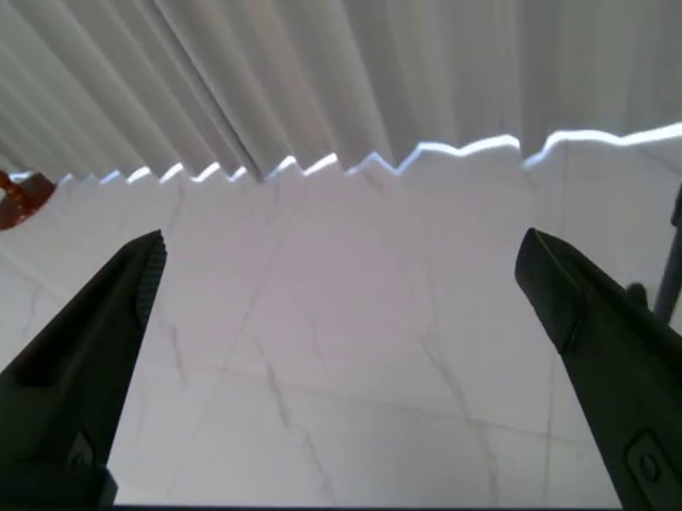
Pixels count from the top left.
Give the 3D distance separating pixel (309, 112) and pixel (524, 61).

About 2.1 ft apart.

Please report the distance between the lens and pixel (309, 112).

Depth: 4.8 ft.

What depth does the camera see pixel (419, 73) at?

The camera is 4.3 ft from pixel (419, 73).

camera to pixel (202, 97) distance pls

That's 4.6 ft.

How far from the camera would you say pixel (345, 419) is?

3.6 ft, roughly.

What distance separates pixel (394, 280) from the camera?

4.2 ft, roughly.

